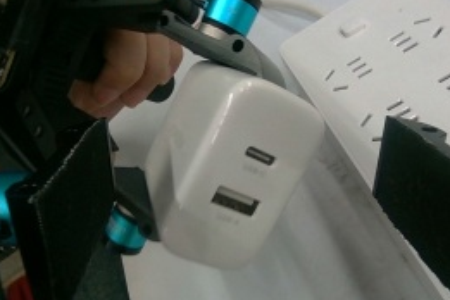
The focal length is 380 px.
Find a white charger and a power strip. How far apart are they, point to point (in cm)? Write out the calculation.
White charger: at (238, 135), depth ≈ 10.9 cm
Power strip: at (399, 57), depth ≈ 19.0 cm
Offset in the image plane ≈ 9.8 cm
Depth offset = 19.0 − 10.9 = 8.1 cm
Distance = √(offset in the image plane² + depth offset²) = √(9.8² + 8.1²) = 12.7 cm
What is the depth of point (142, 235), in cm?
12.4
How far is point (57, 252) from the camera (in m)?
0.075
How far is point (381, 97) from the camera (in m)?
0.182
